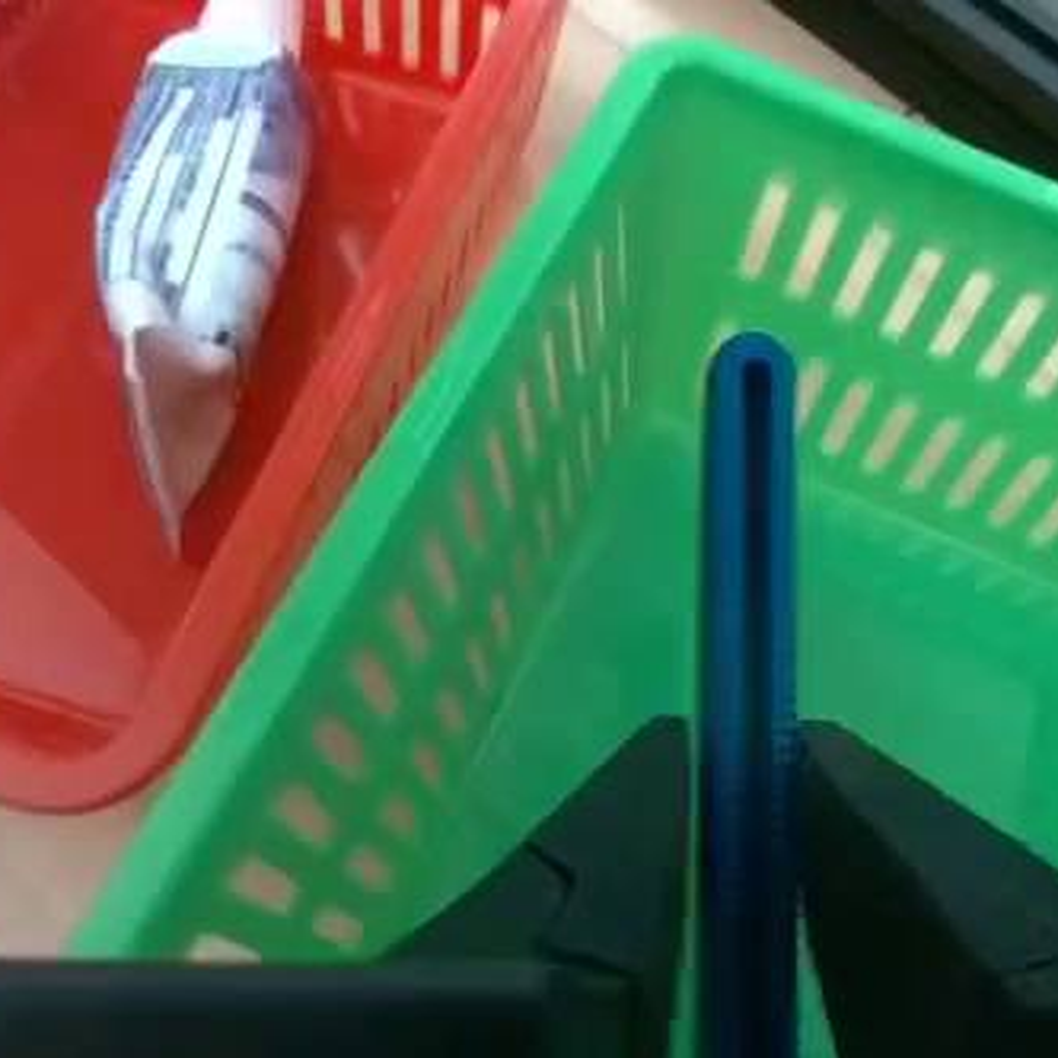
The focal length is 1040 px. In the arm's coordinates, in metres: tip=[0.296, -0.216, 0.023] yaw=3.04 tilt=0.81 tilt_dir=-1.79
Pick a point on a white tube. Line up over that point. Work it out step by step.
White tube: at (199, 237)
Where the gripper would land: (762, 758)
Gap right in the image ≈ -0.074 m
Gap up in the image ≈ 0.072 m
Image right, in the arm's axes = (cos(yaw), sin(yaw)) = (cos(3.04), sin(3.04)) = (-0.995, 0.101)
Image up, in the arm's axes = (-sin(yaw), cos(yaw)) = (-0.101, -0.995)
Move = gap right * image right + gap up * image up = -0.074 * (-0.995, 0.101) + 0.072 * (-0.101, -0.995) = (0.066, -0.079) m
New position = tip + move = (0.296, -0.216) + (0.066, -0.079) = (0.362, -0.295) m
Distance to move = sqrt(0.066^2 + (-0.079)^2) = 0.103 m
Already lined up (within 0.02 m)? 0.103 >= 0.02, so no
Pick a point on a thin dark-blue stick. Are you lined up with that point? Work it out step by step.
Thin dark-blue stick: at (747, 546)
Where the gripper would land: (762, 758)
Gap right in the image ≈ -0.003 m
Gap up in the image ≈ 0.020 m
Image right, in the arm's axes = (cos(yaw), sin(yaw)) = (cos(3.04), sin(3.04)) = (-0.995, 0.101)
Image up, in the arm's axes = (-sin(yaw), cos(yaw)) = (-0.101, -0.995)
Move = gap right * image right + gap up * image up = -0.003 * (-0.995, 0.101) + 0.020 * (-0.101, -0.995) = (0.001, -0.020) m
New position = tip + move = (0.296, -0.216) + (0.001, -0.020) = (0.297, -0.236) m
Distance to move = sqrt(0.001^2 + (-0.020)^2) = 0.02002 m
Lined up (within 0.02 m)? 0.02002 >= 0.02, so no
